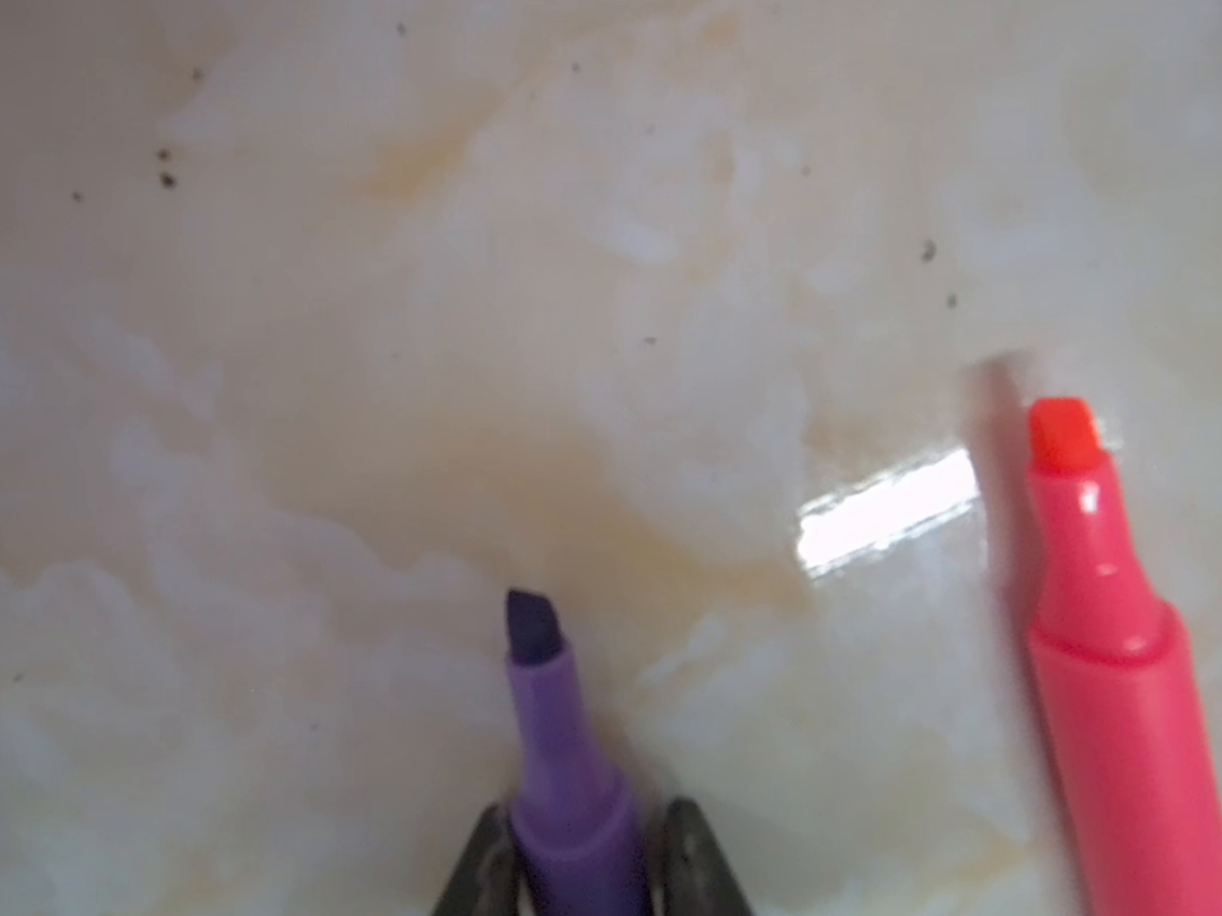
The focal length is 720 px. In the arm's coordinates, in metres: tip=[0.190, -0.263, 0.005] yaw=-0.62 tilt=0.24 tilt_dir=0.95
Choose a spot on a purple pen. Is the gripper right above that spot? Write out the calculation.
Purple pen: at (573, 805)
Going straight down, the gripper lands at: (590, 837)
Error right in the image ≈ -0.001 m
Error up in the image ≈ 0.014 m
Image right, in the arm's axes = (cos(yaw), sin(yaw)) = (cos(-0.62), sin(-0.62)) = (0.814, -0.581)
Image up, in the arm's axes = (-sin(yaw), cos(yaw)) = (0.581, 0.814)
Move = error right × image right + error up × image up = -0.001 × (0.814, -0.581) + 0.014 × (0.581, 0.814) = (0.007, 0.012) m
New position = tip + move = (0.190, -0.263) + (0.007, 0.012) = (0.197, -0.251) m
Distance to move = √(0.007² + 0.012²) = 0.014 m
Lined up (within 0.02 m)? 0.014 < 0.02, so yes
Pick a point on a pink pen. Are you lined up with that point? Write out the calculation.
Pink pen: at (1111, 653)
Going straight down, the gripper lands at: (590, 837)
Error right in the image ≈ 0.054 m
Error up in the image ≈ 0.033 m
Image right, in the arm's axes = (cos(yaw), sin(yaw)) = (cos(-0.62), sin(-0.62)) = (0.814, -0.581)
Image up, in the arm's axes = (-sin(yaw), cos(yaw)) = (0.581, 0.814)
Move = error right × image right + error up × image up = 0.054 × (0.814, -0.581) + 0.033 × (0.581, 0.814) = (0.063, -0.005) m
New position = tip + move = (0.190, -0.263) + (0.063, -0.005) = (0.253, -0.268) m
Distance to move = √(0.063² + (-0.005)²) = 0.063 m
Lined up (within 0.02 m)? 0.063 ≥ 0.02, so no
